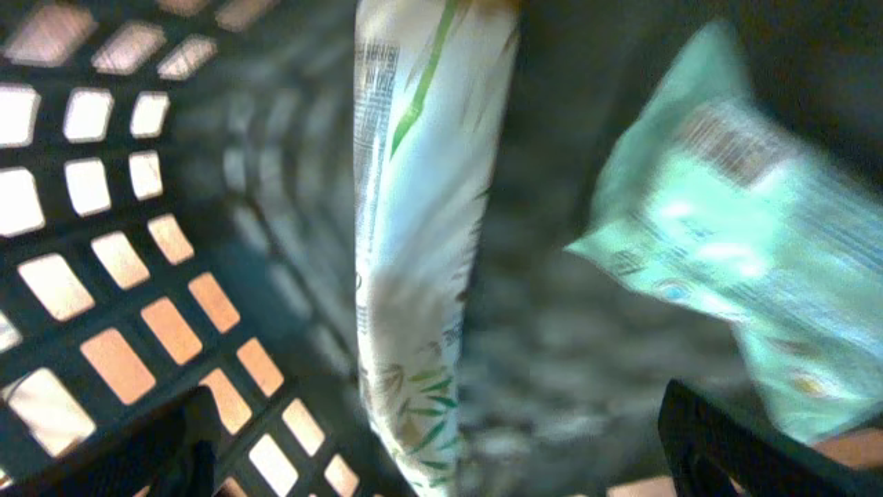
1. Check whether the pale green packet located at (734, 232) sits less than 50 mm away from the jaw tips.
no
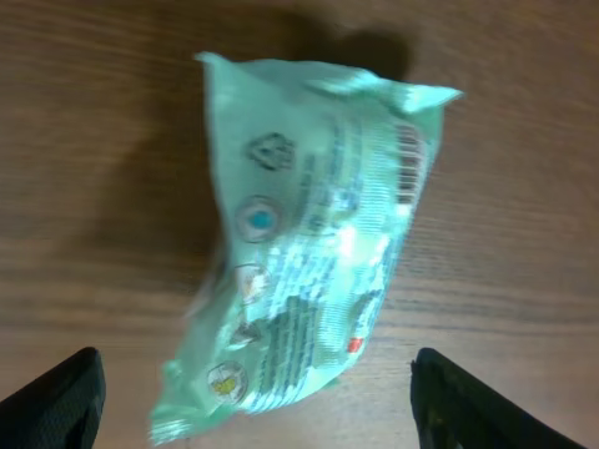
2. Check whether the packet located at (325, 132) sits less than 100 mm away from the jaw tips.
yes
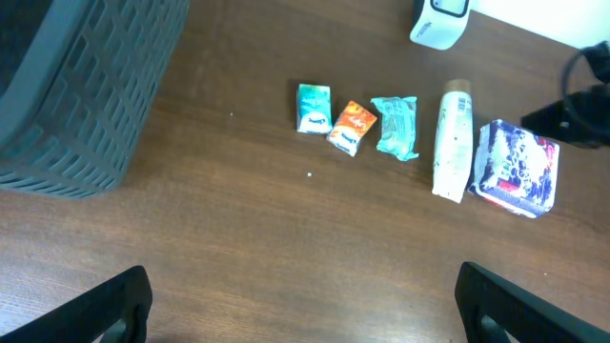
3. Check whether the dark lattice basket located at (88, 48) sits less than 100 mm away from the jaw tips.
no
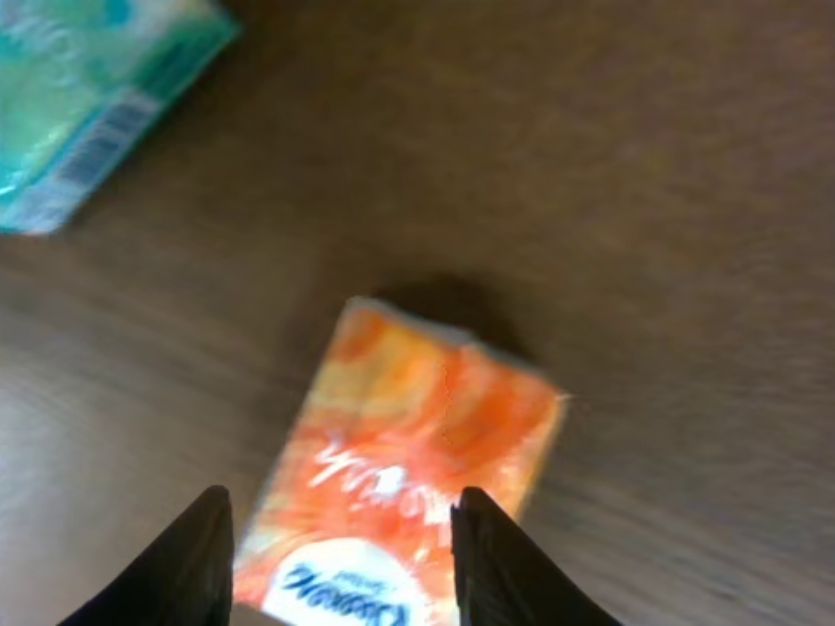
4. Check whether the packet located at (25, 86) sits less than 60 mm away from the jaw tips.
no
